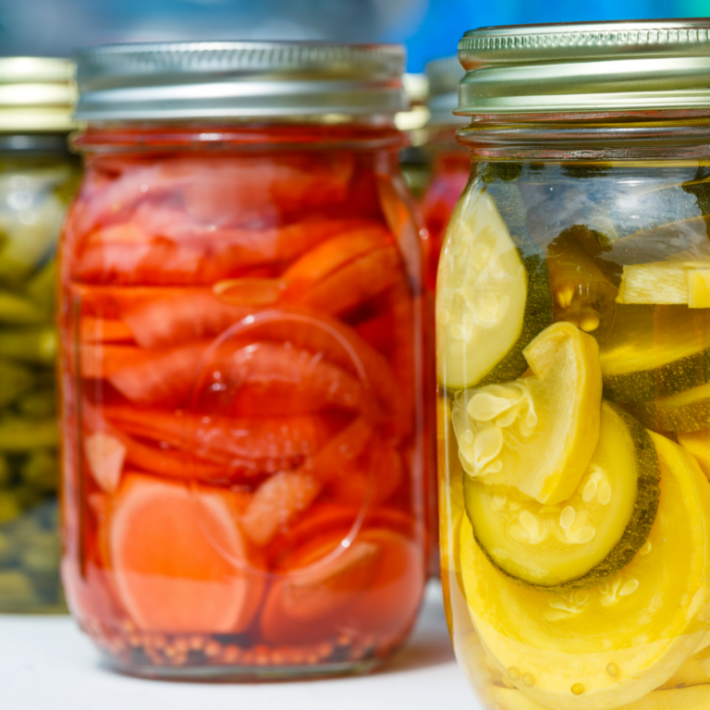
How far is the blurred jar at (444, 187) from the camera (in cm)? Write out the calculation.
Opposite edges: (444, 57), (434, 290)
Physical size ≈ 5.5 cm
Size in pixels = sqrt((444 - 434)^2 + (290 - 57)^2) = 233 px
Focal length ≈ 2510 px
Distance from the camera = focal length * physical size / size in pixels = 2510 * 5.5 / 233 = 59.2 cm
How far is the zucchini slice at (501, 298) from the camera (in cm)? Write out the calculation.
Opposite edges: (474, 182), (472, 387)
Physical size ≈ 3.8 cm
Size in pixels = sqrt((474 - 472)^2 + (387 - 182)^2) = 205 px
Distance from the camera = focal length * physical size / size in pixels = 2510 * 3.8 / 205 = 46.5 cm
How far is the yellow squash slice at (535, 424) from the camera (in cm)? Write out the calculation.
Opposite edges: (551, 324), (551, 504)
Physical size ≈ 3.3 cm
Size in pixels = 504 - 324 = 180 px
Distance from the camera = focal length * physical size / size in pixels = 2510 * 3.3 / 180 = 46.0 cm
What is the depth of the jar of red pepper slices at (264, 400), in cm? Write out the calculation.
Opposite edges: (244, 43), (240, 676)
Physical size ≈ 13.1 cm
Size in pixels = sqrt((244 - 240)^2 + (676 - 43)^2) = 633 px
Distance from the camera = focal length * physical size / size in pixels = 2510 * 13.1 / 633 = 51.9 cm
